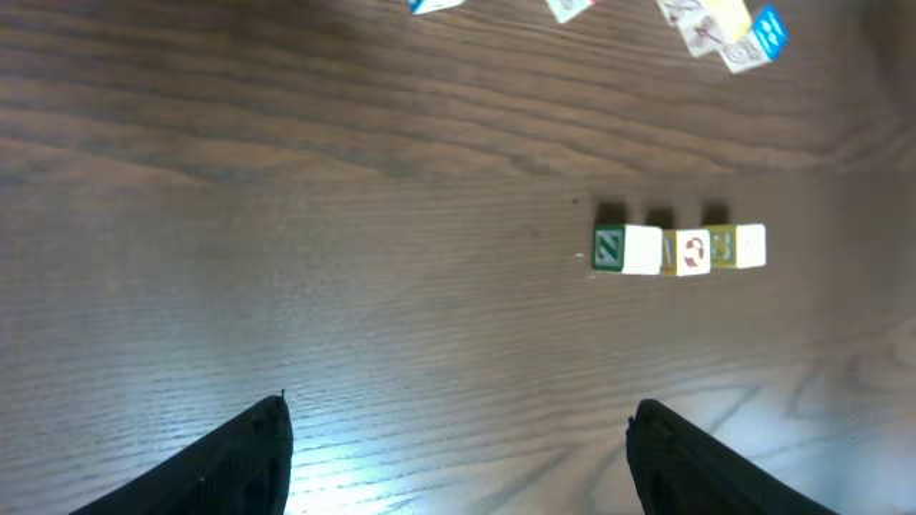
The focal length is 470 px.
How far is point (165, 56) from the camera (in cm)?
20.8
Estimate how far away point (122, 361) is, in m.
0.205
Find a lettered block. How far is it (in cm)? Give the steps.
Location: (739, 241)
Edges: (735, 224), (736, 267)
Size in the image = sqrt((736 - 735)^2 + (267 - 224)^2) = 43 px
Real size: about 3.0 cm
Distance from the camera = focal length * real size / size in the image = 470 * 3.0 / 43 = 32.8 cm
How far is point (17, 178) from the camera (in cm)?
18.8
